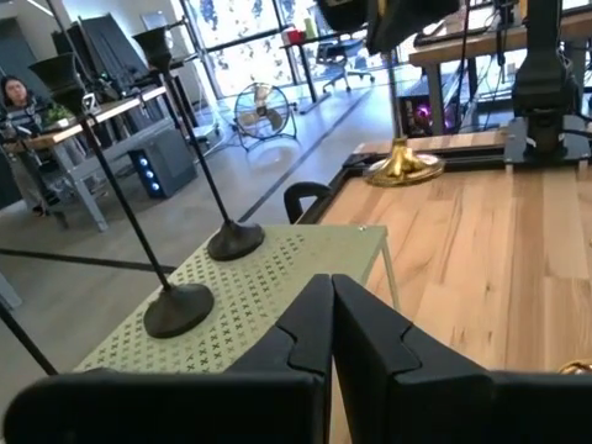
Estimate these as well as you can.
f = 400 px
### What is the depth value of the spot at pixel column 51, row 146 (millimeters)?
2973 mm or so.

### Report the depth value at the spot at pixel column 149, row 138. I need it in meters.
Roughly 3.629 m from the viewpoint.

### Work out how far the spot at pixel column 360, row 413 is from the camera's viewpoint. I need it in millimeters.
It's roughly 76 mm from the lens.

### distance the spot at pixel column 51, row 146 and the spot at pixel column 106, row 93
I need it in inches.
Somewhere around 37.4 in.

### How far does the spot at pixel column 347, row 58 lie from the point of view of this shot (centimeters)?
The camera is 478.7 cm from the spot at pixel column 347, row 58.

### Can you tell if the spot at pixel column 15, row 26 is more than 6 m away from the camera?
No

